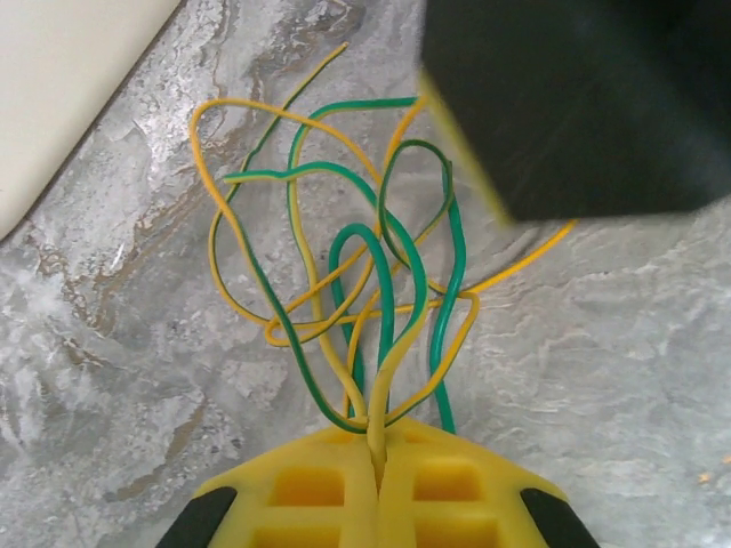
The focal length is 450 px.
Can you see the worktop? Yes.
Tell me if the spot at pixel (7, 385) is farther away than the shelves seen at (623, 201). No shelves in view.
